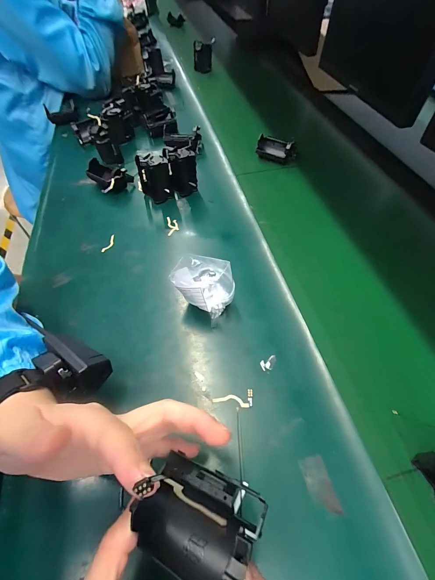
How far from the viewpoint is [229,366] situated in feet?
0.994

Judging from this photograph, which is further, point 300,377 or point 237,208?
point 237,208

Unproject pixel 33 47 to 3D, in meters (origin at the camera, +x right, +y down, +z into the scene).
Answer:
(-0.453, -0.599, 0.667)

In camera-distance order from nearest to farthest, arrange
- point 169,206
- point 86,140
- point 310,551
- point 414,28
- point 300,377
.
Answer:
point 310,551, point 300,377, point 169,206, point 86,140, point 414,28

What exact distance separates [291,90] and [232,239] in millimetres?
929

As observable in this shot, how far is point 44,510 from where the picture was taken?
240 mm

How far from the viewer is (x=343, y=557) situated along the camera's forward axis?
215 millimetres

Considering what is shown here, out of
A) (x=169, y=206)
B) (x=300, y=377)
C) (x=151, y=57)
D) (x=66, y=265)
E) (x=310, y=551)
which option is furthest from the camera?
(x=151, y=57)

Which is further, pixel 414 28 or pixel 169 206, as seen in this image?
pixel 414 28

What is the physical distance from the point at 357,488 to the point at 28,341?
328mm

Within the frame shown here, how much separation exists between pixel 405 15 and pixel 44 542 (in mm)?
1118

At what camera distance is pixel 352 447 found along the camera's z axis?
249 mm

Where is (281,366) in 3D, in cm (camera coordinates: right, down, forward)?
(7.1, 8.5, 29.9)

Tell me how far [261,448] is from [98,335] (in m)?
0.219

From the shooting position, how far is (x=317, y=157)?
2.066 ft

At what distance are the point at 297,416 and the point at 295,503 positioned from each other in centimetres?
7.0

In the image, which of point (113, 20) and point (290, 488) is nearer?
point (290, 488)

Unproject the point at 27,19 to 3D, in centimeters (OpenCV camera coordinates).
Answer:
(-43.8, -62.6, 62.5)

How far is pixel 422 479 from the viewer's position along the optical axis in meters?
0.245

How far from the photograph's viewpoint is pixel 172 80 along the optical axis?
765 mm

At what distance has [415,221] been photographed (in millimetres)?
566

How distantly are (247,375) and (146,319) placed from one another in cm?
14.2

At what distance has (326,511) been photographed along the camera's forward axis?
0.231 meters
